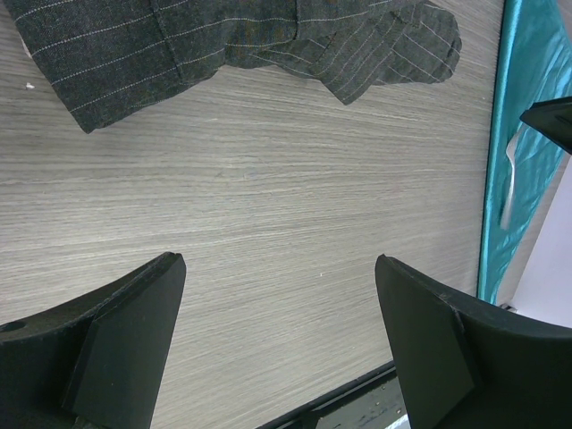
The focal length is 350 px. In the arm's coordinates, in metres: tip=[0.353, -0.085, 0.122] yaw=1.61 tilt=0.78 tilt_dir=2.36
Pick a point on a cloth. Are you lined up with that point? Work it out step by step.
Cloth: pixel (113, 57)
Going straight down, the gripper lands at: (183, 194)
Gap right in the picture ≈ -0.040 m
Gap up in the picture ≈ 0.080 m
Picture right, in the arm's axes = (cos(yaw), sin(yaw)) = (cos(1.61), sin(1.61)) = (-0.039, 0.999)
Picture up, in the arm's axes = (-sin(yaw), cos(yaw)) = (-0.999, -0.039)
Move = gap right * picture right + gap up * picture up = -0.040 * (-0.039, 0.999) + 0.080 * (-0.999, -0.039) = (-0.078, -0.043) m
Target = tip + move = (0.353, -0.085) + (-0.078, -0.043) = (0.275, -0.128) m
Distance to move = sqrt((-0.078)^2 + (-0.043)^2) = 0.089 m
Lined up (within 0.02 m)? 0.089 >= 0.02, so no
